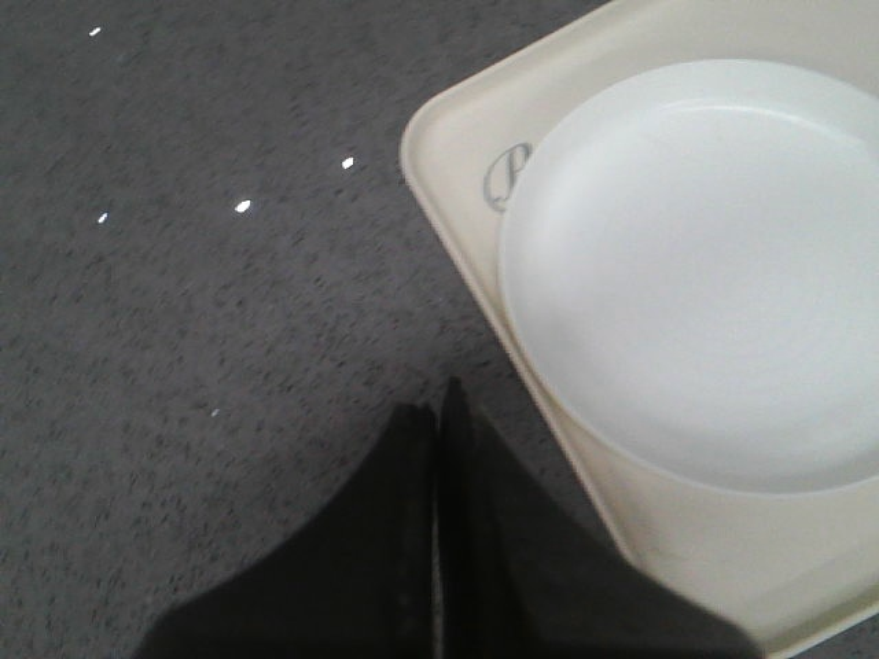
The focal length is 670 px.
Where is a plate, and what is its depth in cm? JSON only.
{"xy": [691, 229], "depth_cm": 29.5}
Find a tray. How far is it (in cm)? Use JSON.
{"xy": [786, 566], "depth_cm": 24.9}
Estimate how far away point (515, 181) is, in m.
0.297
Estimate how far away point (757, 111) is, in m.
0.298
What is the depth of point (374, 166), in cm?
33.3
